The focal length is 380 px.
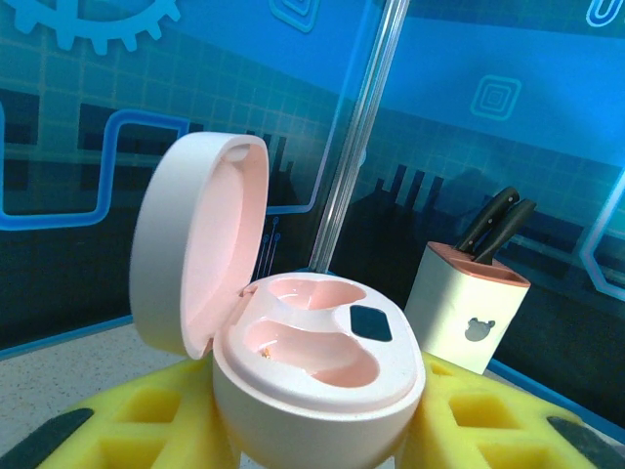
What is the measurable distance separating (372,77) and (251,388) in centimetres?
86.7

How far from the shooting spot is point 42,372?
42.4 centimetres

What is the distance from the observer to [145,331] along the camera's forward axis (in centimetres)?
6.3

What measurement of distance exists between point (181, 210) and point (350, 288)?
0.175 feet

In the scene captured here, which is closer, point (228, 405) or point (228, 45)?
point (228, 405)

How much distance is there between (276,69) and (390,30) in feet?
1.048

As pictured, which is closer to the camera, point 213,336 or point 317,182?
point 213,336

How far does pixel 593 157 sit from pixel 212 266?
30.05 inches

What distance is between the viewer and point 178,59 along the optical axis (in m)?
0.497

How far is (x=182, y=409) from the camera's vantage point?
61mm

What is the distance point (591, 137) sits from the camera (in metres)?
0.640

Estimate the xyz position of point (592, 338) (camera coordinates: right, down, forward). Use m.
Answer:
(0.493, 0.184, 0.662)

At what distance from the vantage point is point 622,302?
2.078ft

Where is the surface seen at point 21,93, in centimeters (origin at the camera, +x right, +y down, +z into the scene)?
(-29.5, -14.3, 38.2)

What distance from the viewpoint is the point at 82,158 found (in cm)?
45.1

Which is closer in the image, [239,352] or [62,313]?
[239,352]

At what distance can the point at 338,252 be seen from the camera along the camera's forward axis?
95.7cm
